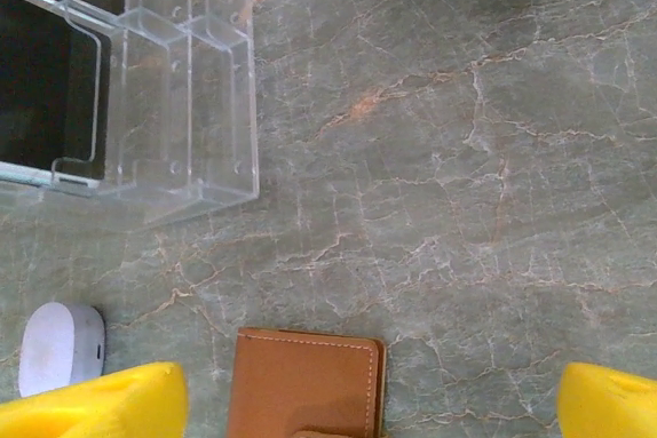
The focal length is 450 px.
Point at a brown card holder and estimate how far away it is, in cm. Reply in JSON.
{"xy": [306, 406], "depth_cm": 20.3}
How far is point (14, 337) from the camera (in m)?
0.292
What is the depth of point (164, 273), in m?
0.265
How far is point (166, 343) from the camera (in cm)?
25.4
